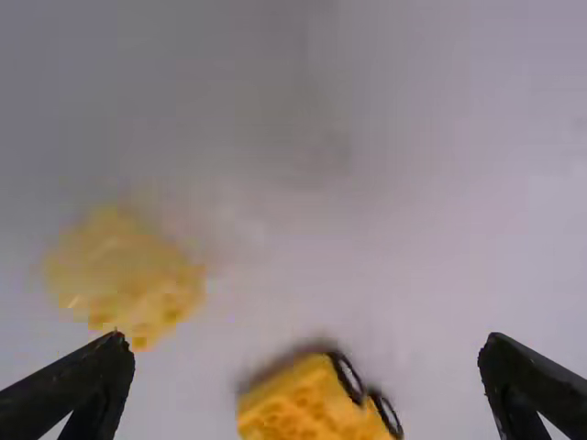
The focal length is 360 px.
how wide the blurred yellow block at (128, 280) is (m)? 0.052 m
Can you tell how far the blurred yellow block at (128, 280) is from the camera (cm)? 12.2 cm
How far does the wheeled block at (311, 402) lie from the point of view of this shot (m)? 0.166 m
